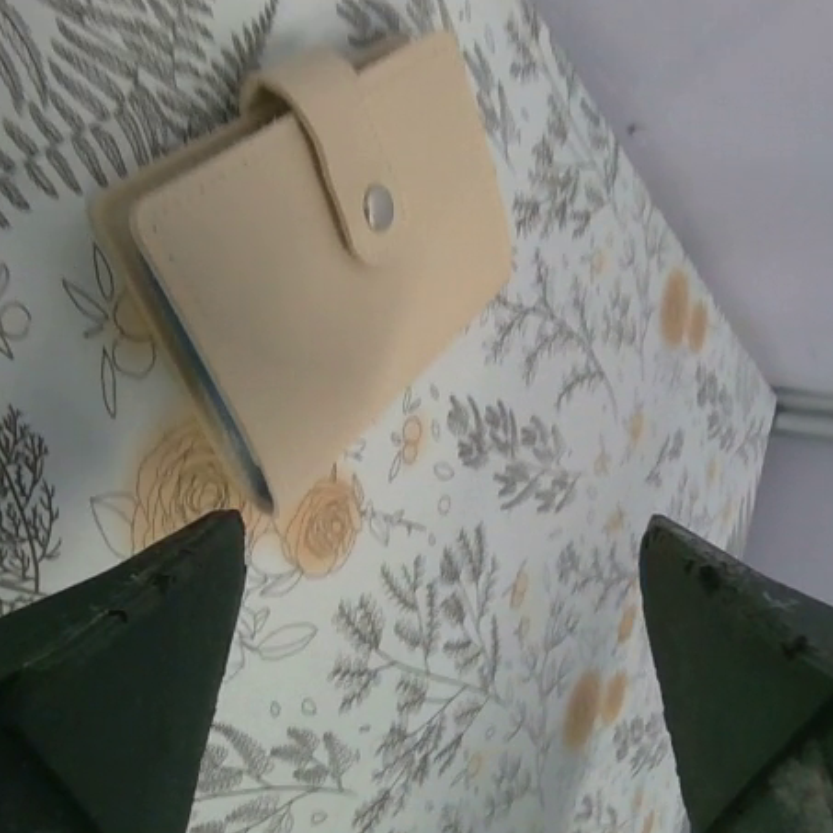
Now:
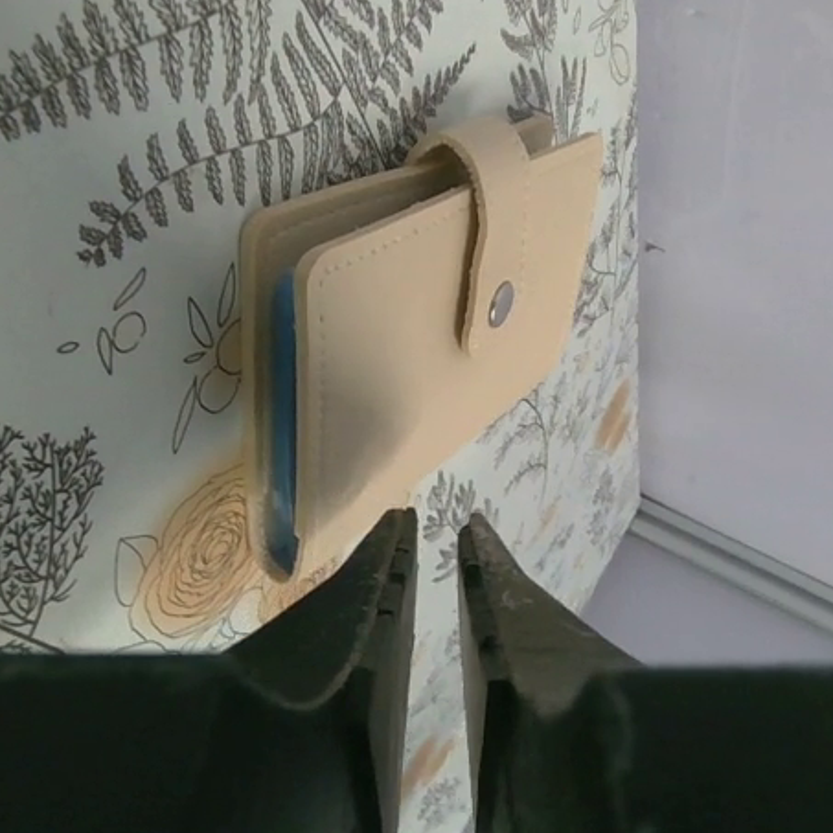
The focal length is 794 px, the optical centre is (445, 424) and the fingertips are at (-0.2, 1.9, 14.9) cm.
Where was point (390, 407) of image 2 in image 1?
[303, 329]
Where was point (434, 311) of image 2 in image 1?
[308, 230]
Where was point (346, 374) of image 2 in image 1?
[229, 304]
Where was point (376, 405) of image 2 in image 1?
[284, 329]
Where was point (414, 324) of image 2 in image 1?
[291, 246]
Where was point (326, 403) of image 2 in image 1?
[219, 335]
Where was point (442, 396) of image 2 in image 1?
[361, 307]
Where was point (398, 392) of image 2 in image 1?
[304, 313]
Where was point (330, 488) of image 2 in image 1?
[279, 421]
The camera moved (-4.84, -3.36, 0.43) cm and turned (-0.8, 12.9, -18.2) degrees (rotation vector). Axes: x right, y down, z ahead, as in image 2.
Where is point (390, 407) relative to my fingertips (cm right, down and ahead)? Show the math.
Match in image 1: (303, 329)
Lens distortion: small
Corrected for the turn = (303, 329) rotated by (0.8, -12.9, 18.2) degrees = (152, 240)
Disparity in x = 152 - 390 = -238 px
Pixels from centre = 152 - 445 = -293 px
Depth = (focal length × move right - pixels from centre × move ahead) / disparity = (794 × (-4.84) - (-293) × 0.43) / (-238) = (-3842.96 - (-125.99)) / (-238) = -3716.97 / (-238) = 15.6 cm
Right of the camera = (x - centre x) × depth / focal length = (390 - 445) × 15.6 / 794 = -1.1 cm
Down from the camera = (y - centre y) × depth / focal length = (407 - 424) × 15.6 / 794 = -0.3 cm
From the fingertips = (right, down, depth) - fingertips = (-1.1, -0.3, 15.6) - (-0.2, 1.9, 14.9) = (-0.9, -2.2, 0.7) cm
If I closed now, would that point be between the fingertips? no
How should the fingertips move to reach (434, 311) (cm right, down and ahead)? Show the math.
Match in image 1: (308, 230)
Lens distortion: small
Corrected for the turn = (308, 230) rotated by (0.8, -12.9, 18.2) degrees = (191, 142)
Disparity in x = 191 - 434 = -243 px
Pixels from centre = 191 - 445 = -254 px
Depth = (focal length × move right - pixels from centre × move ahead) / disparity = (794 × (-4.84) - (-254) × 0.43) / (-243) = (-3842.96 - (-109.22)) / (-243) = -3733.74 / (-243) = 15.4 cm
Right of the camera = (x - centre x) × depth / focal length = (434 - 445) × 15.4 / 794 = -0.2 cm
Down from the camera = (y - centre y) × depth / focal length = (311 - 424) × 15.4 / 794 = -2.2 cm
From the fingertips = (right, down, depth) - fingertips = (-0.2, -2.2, 15.4) - (-0.2, 1.9, 14.9) = (0.0, -4.1, 0.5) cm
If I closed now, would that point be between the fingertips? no
